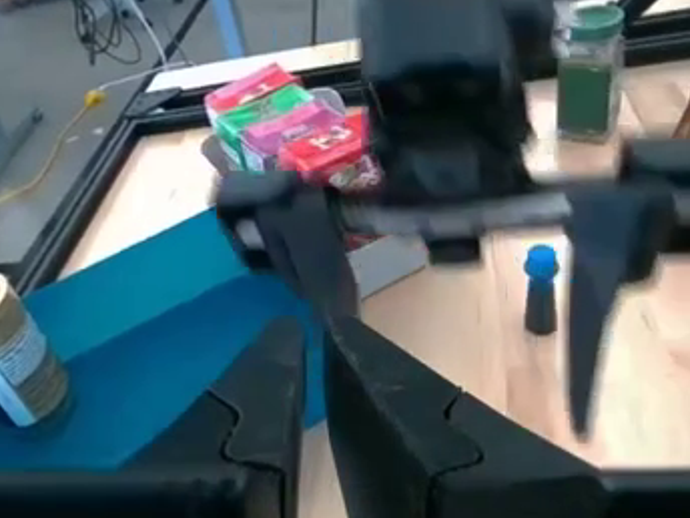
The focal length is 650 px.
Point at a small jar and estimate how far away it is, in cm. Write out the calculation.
Position in the image: (590, 69)
Endpoints: (590, 7), (590, 139)
Span in the image = 139 - 7 = 132 px
True span ~ 11.1 cm
Distance from the camera = focal length * true span / span in the image = 650 * 11.1 / 132 = 54.7 cm
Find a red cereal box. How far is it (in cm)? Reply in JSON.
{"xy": [325, 157], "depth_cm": 42.6}
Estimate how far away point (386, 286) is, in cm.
49.0
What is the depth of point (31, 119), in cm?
313.8
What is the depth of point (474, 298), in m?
0.463
